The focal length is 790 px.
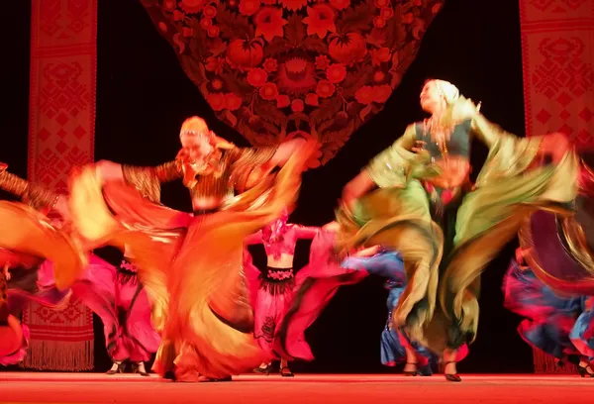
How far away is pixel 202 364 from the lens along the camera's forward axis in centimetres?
418

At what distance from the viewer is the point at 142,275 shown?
4.57m

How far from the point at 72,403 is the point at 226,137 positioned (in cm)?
347

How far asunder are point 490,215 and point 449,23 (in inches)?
77.5

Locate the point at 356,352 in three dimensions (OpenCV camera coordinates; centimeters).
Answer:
(43, 108, 569)

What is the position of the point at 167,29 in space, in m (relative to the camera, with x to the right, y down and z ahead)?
(-1.01, -1.35, 6.20)

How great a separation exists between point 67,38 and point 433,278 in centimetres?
382

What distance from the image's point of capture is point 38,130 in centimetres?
642

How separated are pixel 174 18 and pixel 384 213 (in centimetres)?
265

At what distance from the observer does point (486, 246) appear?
4.31 meters

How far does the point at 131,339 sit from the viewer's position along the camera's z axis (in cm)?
557

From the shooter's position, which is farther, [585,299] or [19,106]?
[19,106]

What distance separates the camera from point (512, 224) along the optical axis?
14.1 feet

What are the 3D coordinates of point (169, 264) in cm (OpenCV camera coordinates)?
(-71, 35, 442)

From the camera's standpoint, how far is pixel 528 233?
4617 mm

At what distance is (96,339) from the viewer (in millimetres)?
6098

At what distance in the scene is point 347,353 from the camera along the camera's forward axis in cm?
570

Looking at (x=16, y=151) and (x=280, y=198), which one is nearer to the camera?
(x=280, y=198)

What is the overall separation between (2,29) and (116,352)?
292 centimetres

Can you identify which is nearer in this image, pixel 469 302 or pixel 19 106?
pixel 469 302

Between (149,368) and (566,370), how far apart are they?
2984 mm
